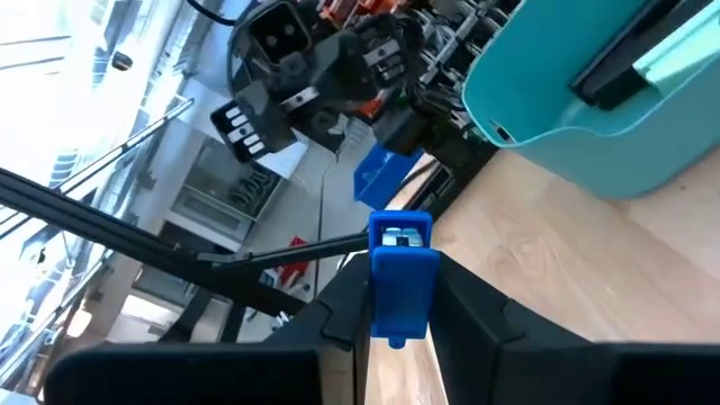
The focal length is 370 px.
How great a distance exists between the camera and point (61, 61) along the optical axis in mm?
3356

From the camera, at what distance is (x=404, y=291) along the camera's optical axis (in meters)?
0.091

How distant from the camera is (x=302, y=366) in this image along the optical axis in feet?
0.114

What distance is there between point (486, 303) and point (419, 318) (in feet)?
0.087

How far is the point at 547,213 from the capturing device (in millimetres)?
360

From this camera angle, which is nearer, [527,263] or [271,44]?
[271,44]

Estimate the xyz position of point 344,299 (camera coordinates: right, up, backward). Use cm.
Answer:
(-0.3, -1.9, -7.4)

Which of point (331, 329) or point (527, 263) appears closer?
point (331, 329)

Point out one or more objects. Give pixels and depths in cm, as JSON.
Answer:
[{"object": "small blue stapler", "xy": [401, 273], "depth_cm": 8.8}]

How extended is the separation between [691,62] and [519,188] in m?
0.181

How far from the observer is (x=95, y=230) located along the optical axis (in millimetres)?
493

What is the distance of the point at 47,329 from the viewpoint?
4233 mm

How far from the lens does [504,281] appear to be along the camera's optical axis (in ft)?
1.195

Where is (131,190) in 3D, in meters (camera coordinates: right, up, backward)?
(-2.976, 0.174, -4.646)

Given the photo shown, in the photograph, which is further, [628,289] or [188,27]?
[188,27]

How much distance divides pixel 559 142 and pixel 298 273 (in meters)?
3.588

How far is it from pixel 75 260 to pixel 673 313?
18.787 ft

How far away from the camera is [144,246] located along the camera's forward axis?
1.689 ft
